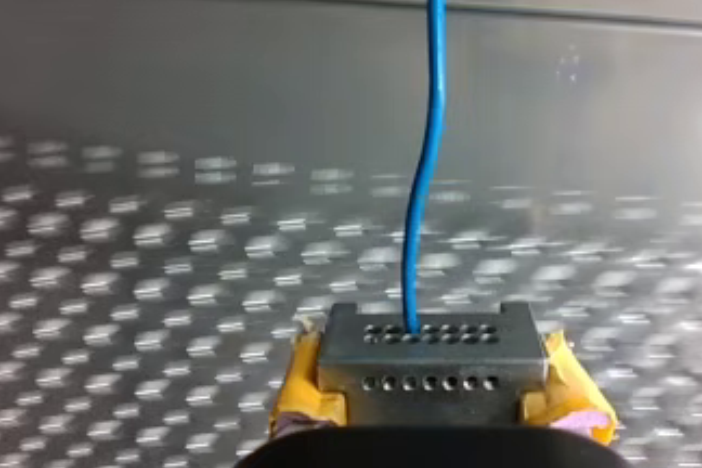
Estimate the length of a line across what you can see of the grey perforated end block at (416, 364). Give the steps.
Physical size ≈ 4.4 cm
Opposite edges: (319, 364), (544, 364)
Size in the image = 544 − 319 = 225 px
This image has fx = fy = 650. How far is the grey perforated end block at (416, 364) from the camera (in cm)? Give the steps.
Depth = focal length × physical size ÷ size in the image = 650 × 4.4 ÷ 225 = 12.7 cm
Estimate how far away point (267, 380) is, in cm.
24.1
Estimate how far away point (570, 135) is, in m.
0.20
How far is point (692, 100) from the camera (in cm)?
19.7
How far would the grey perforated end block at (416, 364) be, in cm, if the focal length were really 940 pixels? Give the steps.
Depth = focal length × physical size ÷ size in the image = 940 × 4.4 ÷ 225 = 18.4 cm
